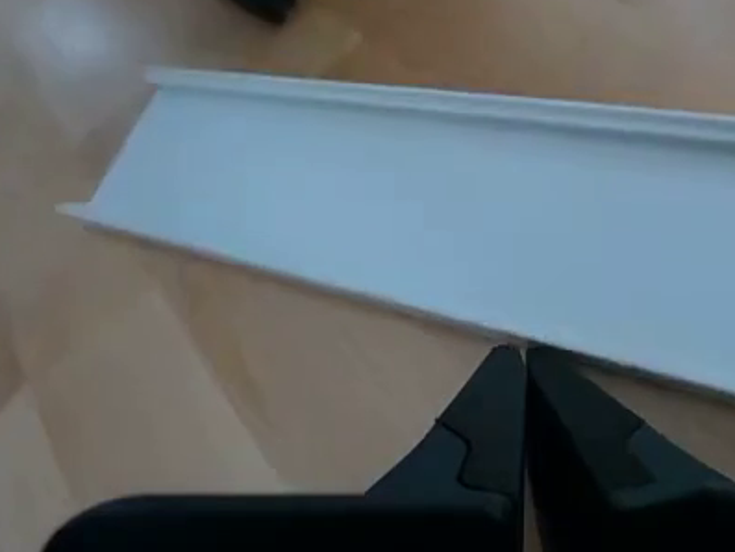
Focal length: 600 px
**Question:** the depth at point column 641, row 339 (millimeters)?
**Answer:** roughly 97 millimeters

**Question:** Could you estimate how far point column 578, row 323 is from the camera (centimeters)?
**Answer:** roughly 10.3 centimeters

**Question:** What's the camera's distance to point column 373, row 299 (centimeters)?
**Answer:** roughly 12.4 centimeters

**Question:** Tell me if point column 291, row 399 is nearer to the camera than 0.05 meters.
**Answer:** no

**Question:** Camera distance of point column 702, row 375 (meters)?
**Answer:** roughly 0.091 meters

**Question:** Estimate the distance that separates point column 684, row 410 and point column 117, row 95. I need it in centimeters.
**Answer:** roughly 17.7 centimeters

